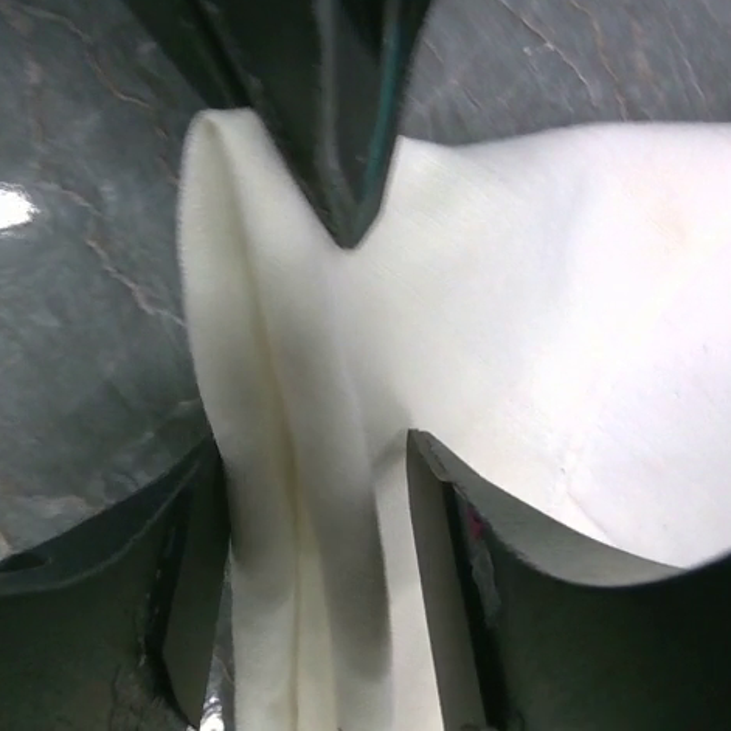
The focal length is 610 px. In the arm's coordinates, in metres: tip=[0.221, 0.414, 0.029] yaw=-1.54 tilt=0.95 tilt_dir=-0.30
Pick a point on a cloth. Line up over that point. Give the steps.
Cloth: at (590, 304)
Where the gripper would land: (319, 444)
Offset right in the image ≈ 0.102 m
Offset up in the image ≈ 0.039 m
Image right, in the arm's axes = (cos(yaw), sin(yaw)) = (cos(-1.54), sin(-1.54)) = (0.031, -1.000)
Image up, in the arm's axes = (-sin(yaw), cos(yaw)) = (1.000, 0.031)
Move = offset right · image right + offset up · image up = 0.102 · (0.031, -1.000) + 0.039 · (1.000, 0.031) = (0.042, -0.101) m
Target = tip + move = (0.221, 0.414) + (0.042, -0.101) = (0.263, 0.313) m
Length of the move = √(0.042² + (-0.101)²) = 0.109 m
Already lined up (within 0.02 m)? 0.109 ≥ 0.02, so no
